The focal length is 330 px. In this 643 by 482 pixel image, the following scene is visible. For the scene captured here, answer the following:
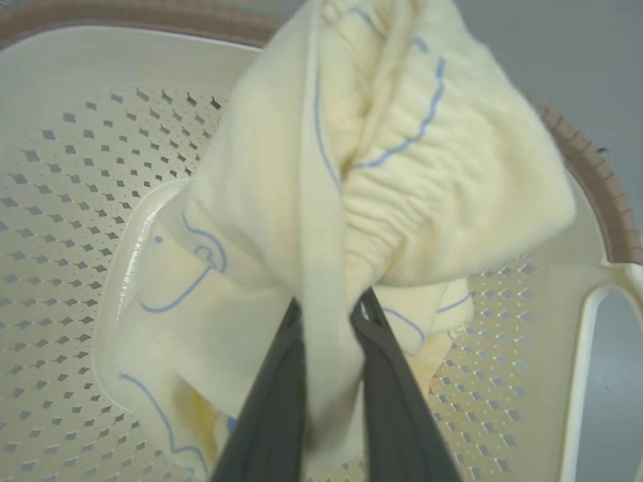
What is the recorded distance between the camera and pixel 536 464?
0.119m

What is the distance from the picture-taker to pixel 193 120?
7.27 inches

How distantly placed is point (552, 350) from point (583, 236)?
46 millimetres

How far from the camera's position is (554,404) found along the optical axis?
117 mm

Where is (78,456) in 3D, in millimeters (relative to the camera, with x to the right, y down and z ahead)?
(-136, 120, 183)

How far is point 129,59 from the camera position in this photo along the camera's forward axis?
148 millimetres

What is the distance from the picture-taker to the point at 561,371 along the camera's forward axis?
0.118 metres

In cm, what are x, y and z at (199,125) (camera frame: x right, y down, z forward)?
(-7.0, -6.6, 18.8)

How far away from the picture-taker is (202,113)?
7.00 inches

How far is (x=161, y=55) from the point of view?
0.145m

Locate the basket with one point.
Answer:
(41,267)

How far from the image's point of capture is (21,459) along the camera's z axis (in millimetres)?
166
